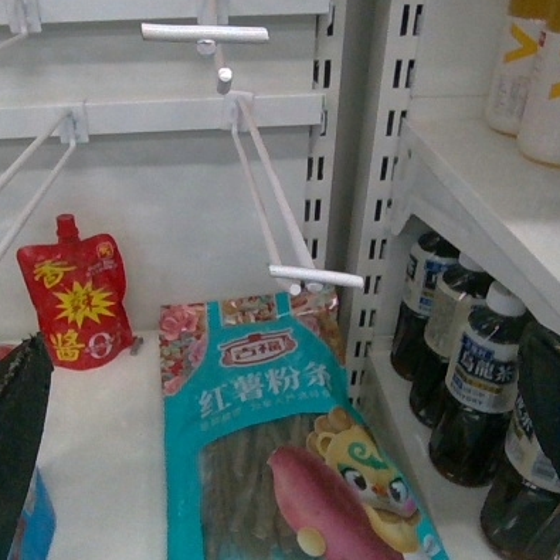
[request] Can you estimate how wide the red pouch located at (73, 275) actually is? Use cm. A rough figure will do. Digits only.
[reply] 9
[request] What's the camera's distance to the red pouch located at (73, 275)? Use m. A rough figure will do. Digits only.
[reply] 0.55
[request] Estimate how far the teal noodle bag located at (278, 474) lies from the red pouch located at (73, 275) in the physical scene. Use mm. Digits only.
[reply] 266
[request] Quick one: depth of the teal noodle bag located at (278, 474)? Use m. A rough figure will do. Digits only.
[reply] 0.43
